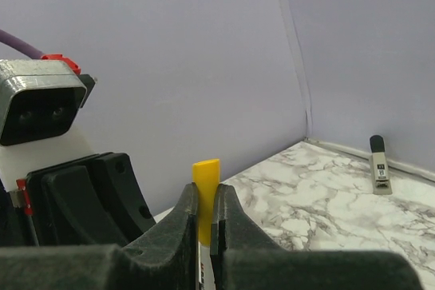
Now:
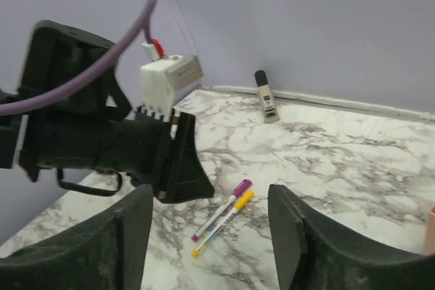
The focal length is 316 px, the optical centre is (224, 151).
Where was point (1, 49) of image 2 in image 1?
[141, 77]
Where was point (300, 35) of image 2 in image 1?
[434, 106]
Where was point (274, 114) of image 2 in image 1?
[387, 186]
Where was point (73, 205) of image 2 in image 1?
hidden
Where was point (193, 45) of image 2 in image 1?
[308, 97]
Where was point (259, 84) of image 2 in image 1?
[373, 149]
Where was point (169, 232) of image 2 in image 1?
hidden
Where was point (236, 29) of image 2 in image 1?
[359, 89]
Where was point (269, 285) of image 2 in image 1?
out of view
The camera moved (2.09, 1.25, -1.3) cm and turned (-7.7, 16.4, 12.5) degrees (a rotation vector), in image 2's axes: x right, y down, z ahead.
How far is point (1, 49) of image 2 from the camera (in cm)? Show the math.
In image 1: (141, 77)
Lens distortion: small
Corrected for the turn = (141, 77) rotated by (7.7, -16.4, -12.5) degrees = (5, 51)
Parallax in x = 5 − 1 = 4 px, too small to triangulate
Estimated depth ≈ 57.6 cm
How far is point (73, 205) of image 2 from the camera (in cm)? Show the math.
In image 1: hidden, so can't triangulate
Estimated depth ≈ 65.1 cm
